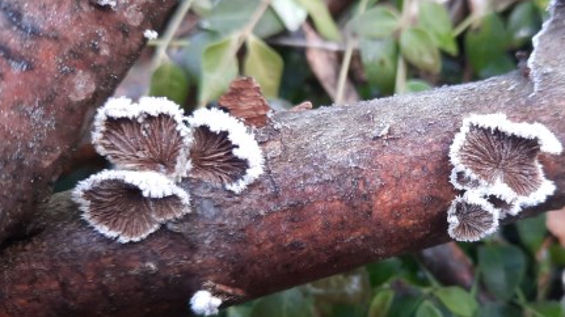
how long is the fan-shaped mushroom cap at column 129, row 203
Give it in centimetres.

2cm.

how big is the fungal cluster at column 160, row 164 lengthwise
Give it in centimetres.

3cm.

Quick check: how far is the fan-shaped mushroom cap at column 129, row 203 from the fungal cluster at column 160, row 164 (centimetres)?

1cm.

